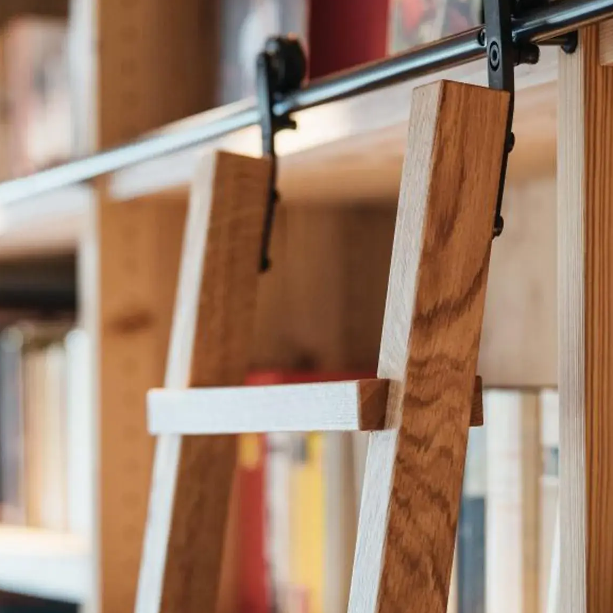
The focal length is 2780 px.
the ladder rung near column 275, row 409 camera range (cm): 211
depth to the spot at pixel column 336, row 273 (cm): 285
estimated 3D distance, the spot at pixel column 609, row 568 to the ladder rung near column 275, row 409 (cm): 28
